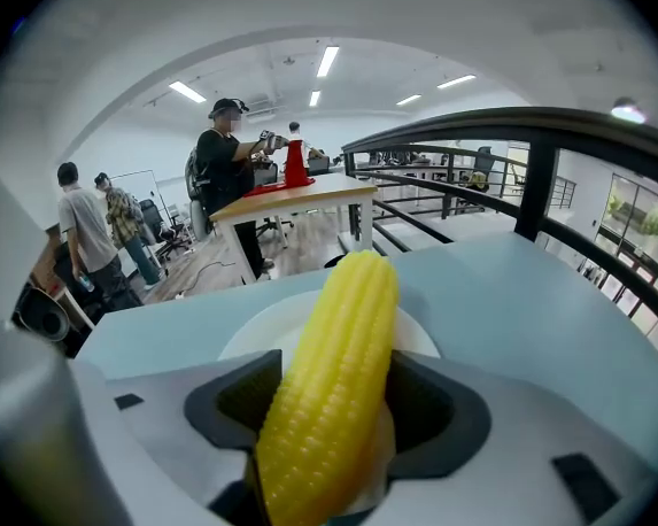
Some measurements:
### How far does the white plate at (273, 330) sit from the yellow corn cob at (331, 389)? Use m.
0.096

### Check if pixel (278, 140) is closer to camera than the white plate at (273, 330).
Nope.

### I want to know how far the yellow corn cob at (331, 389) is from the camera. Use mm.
72

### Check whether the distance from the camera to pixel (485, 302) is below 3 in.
Nope.

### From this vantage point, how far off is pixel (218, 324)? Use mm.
176

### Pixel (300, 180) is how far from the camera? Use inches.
40.1

